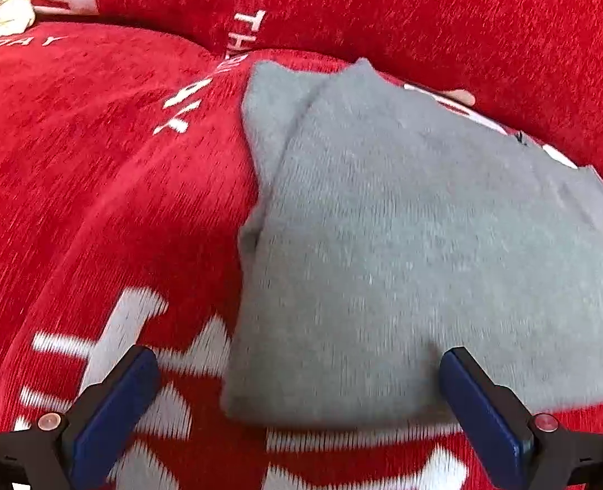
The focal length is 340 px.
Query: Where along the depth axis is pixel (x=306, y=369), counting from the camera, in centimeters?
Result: 10.6 cm
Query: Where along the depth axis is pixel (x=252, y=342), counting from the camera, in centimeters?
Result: 10.8 cm
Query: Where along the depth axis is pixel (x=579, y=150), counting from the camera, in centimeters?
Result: 34.4 cm
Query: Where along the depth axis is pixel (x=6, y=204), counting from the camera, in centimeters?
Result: 13.7 cm
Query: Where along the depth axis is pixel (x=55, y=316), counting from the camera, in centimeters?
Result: 11.6 cm
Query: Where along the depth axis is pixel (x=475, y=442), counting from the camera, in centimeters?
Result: 7.8 cm
